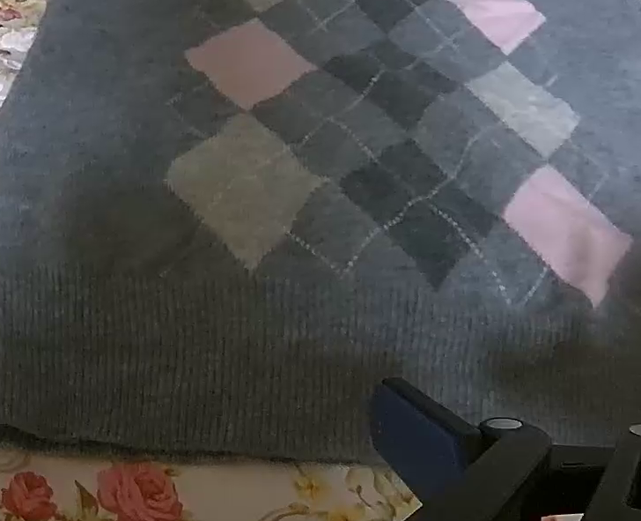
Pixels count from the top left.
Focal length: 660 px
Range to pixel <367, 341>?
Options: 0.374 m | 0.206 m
0.206 m
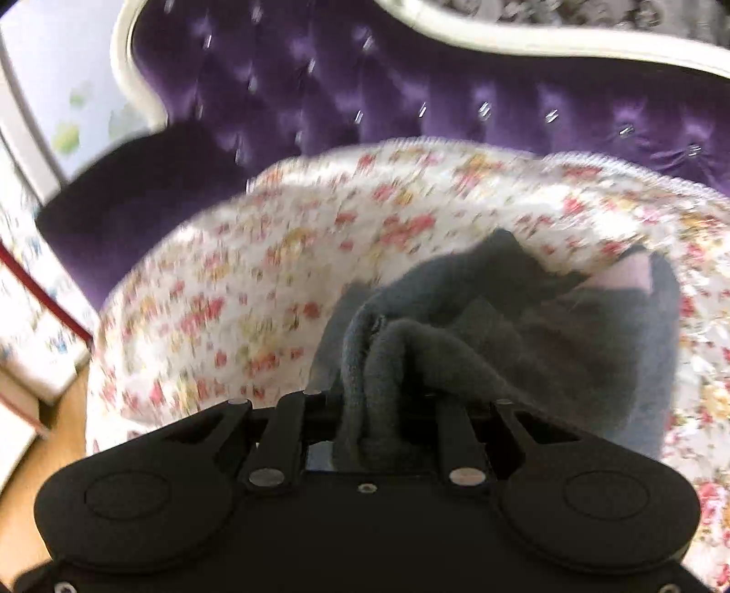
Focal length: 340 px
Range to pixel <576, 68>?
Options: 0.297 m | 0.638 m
0.297 m
